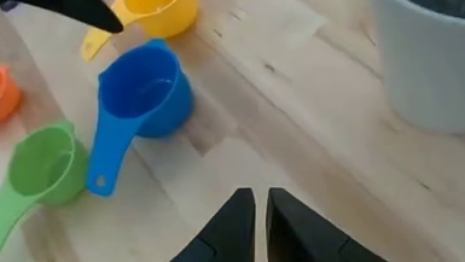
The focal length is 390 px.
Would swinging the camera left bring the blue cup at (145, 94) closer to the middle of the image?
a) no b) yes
b) yes
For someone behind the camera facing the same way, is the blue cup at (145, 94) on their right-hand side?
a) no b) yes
a) no
